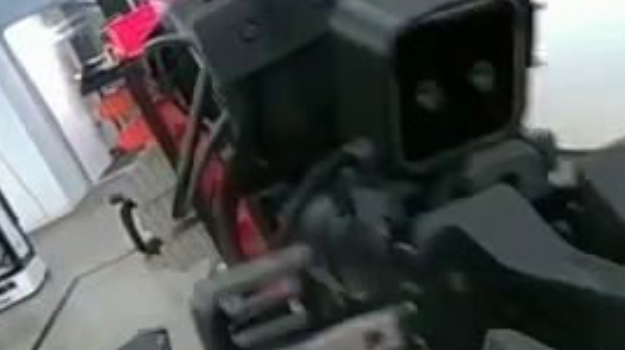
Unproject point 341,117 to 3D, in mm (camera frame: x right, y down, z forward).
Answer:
(9, -18, 244)

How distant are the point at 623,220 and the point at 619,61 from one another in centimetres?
21.8

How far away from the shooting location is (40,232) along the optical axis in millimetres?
5493

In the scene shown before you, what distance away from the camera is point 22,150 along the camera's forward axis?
5.40 meters

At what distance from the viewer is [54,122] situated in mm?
5428

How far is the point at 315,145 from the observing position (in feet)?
0.87

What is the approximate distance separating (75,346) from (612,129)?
3.93 m

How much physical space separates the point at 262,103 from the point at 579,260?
0.12 metres

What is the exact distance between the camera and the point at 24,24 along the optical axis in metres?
5.24

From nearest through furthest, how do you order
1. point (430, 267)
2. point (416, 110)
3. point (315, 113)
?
point (430, 267) → point (416, 110) → point (315, 113)

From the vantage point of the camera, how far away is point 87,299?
4.62 metres

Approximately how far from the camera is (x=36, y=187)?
544.7 centimetres

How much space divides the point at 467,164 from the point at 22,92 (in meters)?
5.58

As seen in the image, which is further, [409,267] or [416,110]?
[416,110]

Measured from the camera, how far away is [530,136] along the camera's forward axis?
231 millimetres

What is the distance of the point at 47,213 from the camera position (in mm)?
5463

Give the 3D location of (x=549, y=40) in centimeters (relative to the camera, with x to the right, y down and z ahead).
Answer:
(12.2, -6.9, 41.0)

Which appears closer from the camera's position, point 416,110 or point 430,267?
point 430,267

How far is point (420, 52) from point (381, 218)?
0.162ft

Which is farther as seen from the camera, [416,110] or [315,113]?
[315,113]

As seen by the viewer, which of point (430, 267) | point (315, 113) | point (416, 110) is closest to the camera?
point (430, 267)

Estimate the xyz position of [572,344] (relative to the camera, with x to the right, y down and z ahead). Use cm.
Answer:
(5.7, 3.8, 16.9)

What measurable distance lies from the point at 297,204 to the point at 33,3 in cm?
542.3
